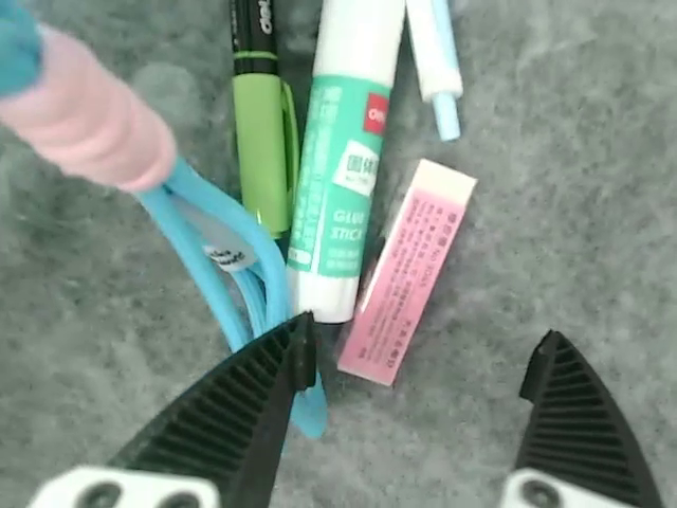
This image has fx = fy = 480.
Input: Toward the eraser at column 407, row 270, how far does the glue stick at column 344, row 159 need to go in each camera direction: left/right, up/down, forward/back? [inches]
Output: right 0.7 inches, down 1.1 inches and forward 0.4 inches
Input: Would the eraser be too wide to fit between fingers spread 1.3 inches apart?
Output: no
